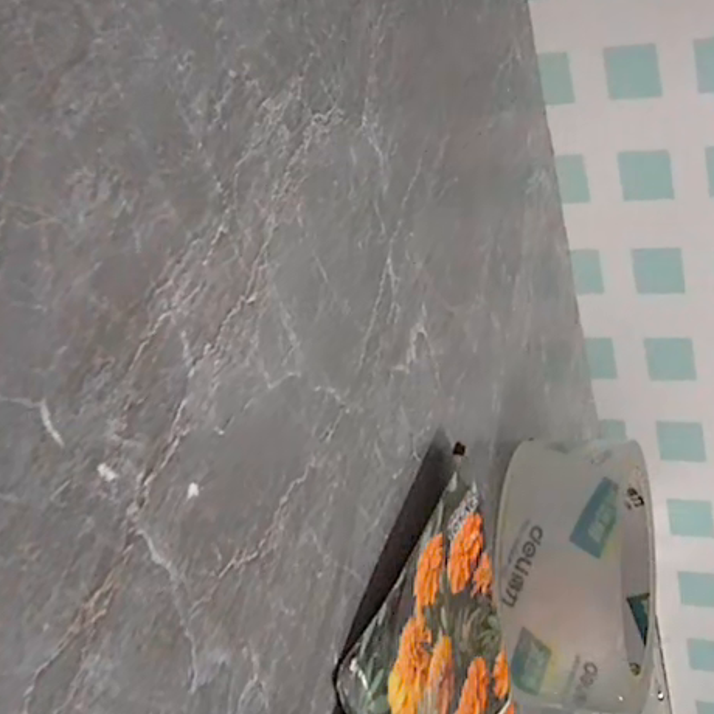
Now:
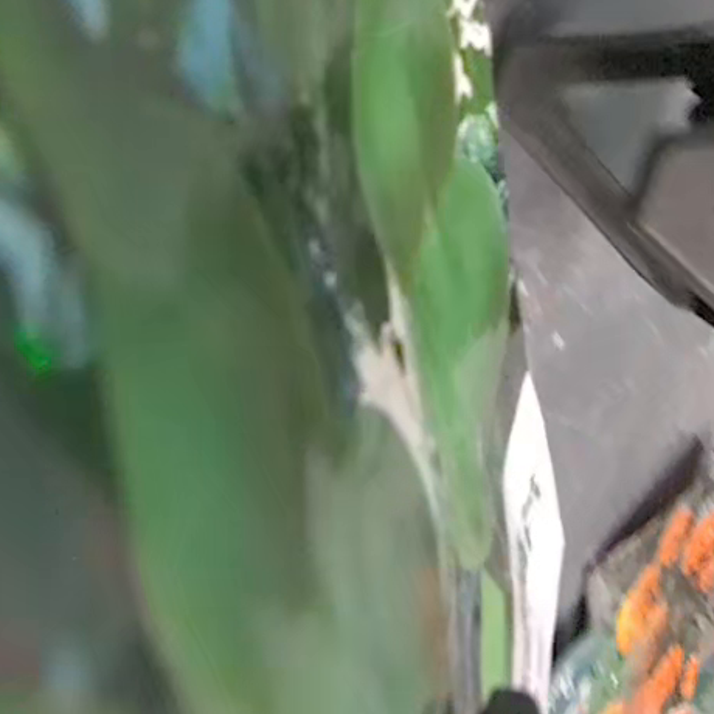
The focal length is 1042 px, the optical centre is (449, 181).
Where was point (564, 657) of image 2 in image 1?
out of view
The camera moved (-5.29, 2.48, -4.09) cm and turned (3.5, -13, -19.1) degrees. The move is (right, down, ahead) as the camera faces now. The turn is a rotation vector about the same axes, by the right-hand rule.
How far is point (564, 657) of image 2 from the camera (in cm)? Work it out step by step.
Match in image 1: out of view, so can't triangulate
Depth by eye: about 31.3 cm
